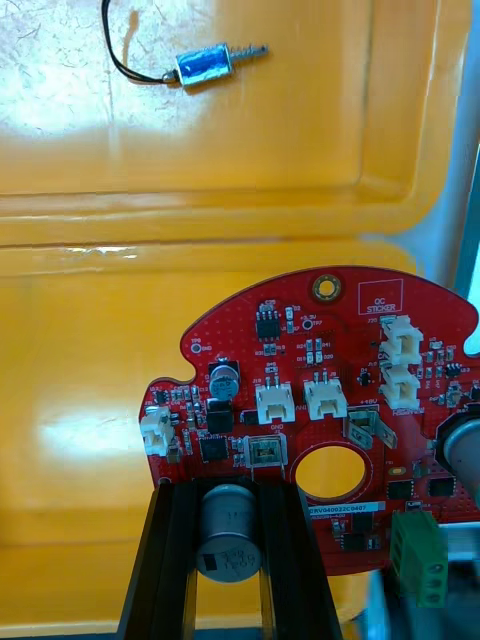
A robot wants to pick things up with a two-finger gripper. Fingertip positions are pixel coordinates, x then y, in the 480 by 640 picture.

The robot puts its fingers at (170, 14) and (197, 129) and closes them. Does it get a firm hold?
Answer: Yes

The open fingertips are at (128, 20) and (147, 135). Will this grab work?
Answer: No

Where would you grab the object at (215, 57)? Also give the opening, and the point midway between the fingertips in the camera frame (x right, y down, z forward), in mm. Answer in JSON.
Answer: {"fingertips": [[197, 32], [212, 104]], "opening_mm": 37, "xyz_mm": [-15, -138, 224]}

